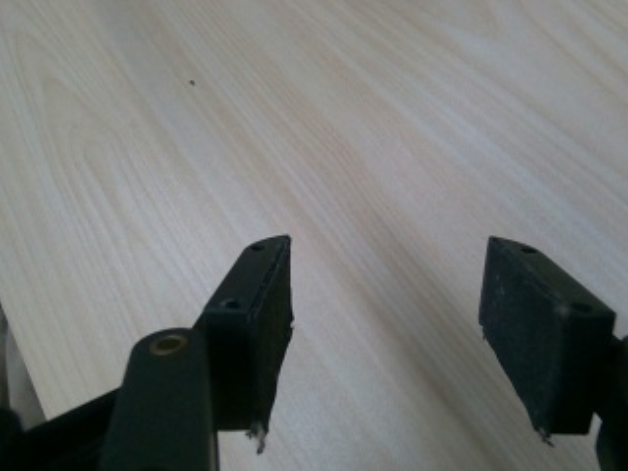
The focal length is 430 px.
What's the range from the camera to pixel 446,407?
The camera is 0.137 meters from pixel 446,407.
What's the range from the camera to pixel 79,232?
The camera is 0.198 meters from pixel 79,232.
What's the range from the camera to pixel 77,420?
The camera is 0.065 meters from pixel 77,420.
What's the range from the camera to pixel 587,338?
The camera is 0.065 meters from pixel 587,338.
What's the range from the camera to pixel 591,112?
The camera is 0.147 meters from pixel 591,112.
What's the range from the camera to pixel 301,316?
The camera is 0.159 meters from pixel 301,316.
